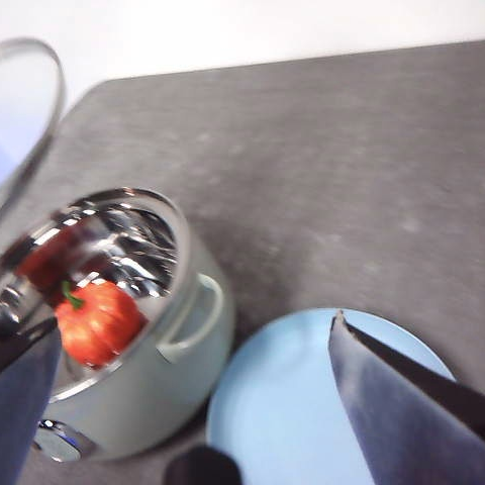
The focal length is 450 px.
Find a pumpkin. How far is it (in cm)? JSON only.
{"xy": [96, 321], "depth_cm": 41.0}
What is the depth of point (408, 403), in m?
0.090
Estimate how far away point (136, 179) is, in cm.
73.0
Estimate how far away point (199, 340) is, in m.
0.337
